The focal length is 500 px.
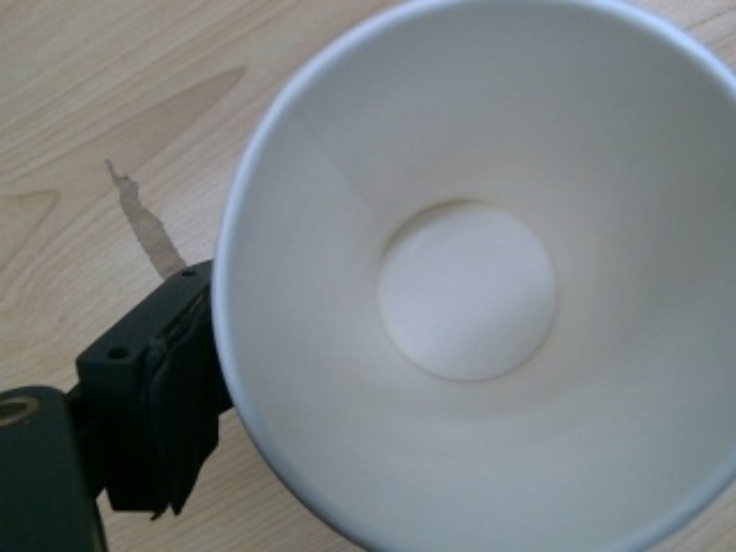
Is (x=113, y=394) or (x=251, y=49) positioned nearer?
(x=113, y=394)

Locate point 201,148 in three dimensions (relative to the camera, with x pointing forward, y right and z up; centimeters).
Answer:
(16.1, -5.2, 4.0)

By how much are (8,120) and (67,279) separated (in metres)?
0.06

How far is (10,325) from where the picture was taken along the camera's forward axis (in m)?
0.17

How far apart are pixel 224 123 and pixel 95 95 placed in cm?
4.3

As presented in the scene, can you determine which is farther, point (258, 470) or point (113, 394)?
point (258, 470)

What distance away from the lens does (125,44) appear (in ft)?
0.53

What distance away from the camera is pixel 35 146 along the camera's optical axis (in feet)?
0.54

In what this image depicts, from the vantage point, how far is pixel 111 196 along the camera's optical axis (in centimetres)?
16.3

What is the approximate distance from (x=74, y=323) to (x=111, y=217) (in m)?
0.04

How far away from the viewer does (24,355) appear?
0.543 feet

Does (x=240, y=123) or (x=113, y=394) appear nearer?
(x=113, y=394)

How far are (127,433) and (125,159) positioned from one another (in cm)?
12.0

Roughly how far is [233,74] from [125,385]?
0.401ft

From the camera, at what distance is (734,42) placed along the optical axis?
14.6 centimetres

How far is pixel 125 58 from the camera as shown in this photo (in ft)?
0.53

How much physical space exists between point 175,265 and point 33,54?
0.08 metres

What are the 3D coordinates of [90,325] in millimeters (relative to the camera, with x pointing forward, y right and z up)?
(164, -88, -16)

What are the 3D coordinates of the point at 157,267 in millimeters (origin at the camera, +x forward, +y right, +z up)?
(162, -66, 3)

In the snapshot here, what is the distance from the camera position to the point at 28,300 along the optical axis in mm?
165

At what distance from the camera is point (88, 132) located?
0.16m
